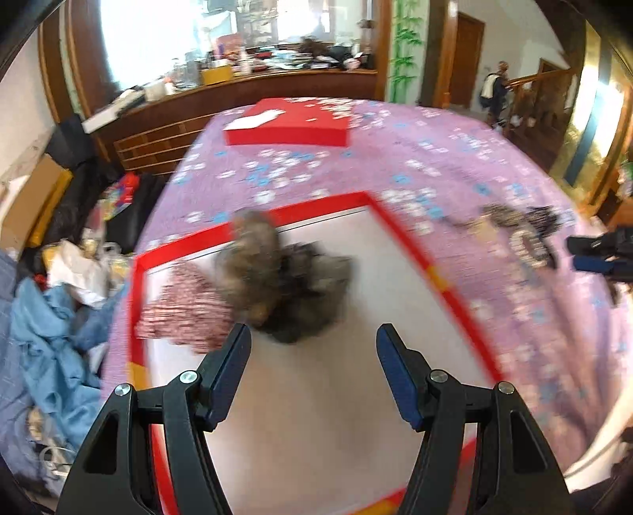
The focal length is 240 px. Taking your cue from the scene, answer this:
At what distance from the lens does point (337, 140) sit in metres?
0.382

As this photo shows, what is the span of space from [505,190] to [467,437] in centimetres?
41.8

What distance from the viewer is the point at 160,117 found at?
63.5 centimetres

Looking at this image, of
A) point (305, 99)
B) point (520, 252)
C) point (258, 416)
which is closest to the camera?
point (258, 416)

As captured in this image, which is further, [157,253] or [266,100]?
[266,100]

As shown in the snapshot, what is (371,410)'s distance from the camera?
0.484 ft

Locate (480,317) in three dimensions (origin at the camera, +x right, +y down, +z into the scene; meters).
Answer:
(0.161, 0.051, 0.193)

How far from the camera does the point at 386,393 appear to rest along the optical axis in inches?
6.07

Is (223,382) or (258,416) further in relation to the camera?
(258,416)

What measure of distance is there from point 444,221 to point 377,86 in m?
0.701

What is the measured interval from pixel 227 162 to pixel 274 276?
306 mm

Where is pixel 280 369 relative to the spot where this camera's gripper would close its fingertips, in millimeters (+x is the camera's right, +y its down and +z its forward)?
(-25, 41, 34)

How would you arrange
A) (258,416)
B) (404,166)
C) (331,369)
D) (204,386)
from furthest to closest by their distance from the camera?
1. (404,166)
2. (331,369)
3. (258,416)
4. (204,386)

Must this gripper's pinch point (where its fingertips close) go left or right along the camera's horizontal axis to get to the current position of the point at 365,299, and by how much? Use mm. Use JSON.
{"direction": "right", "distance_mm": 43}

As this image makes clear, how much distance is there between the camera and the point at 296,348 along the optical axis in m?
0.174

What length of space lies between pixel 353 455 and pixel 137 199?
97.3 centimetres

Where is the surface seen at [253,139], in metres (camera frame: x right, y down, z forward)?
(-0.112, -0.232, 0.397)

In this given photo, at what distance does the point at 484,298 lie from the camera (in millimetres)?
206

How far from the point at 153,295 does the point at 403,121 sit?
0.617 m

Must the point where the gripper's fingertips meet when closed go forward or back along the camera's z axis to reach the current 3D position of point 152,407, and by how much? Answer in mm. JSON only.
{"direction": "back", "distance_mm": 71}

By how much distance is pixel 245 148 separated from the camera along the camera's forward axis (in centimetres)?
39.5

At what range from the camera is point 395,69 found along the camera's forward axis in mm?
706

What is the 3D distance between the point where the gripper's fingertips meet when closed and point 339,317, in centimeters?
6.3

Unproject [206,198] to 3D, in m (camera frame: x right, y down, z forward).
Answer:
(-0.150, -0.092, 0.304)

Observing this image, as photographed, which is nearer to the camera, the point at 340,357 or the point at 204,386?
the point at 204,386

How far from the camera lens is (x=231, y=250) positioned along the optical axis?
0.490ft

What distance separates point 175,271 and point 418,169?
370 millimetres
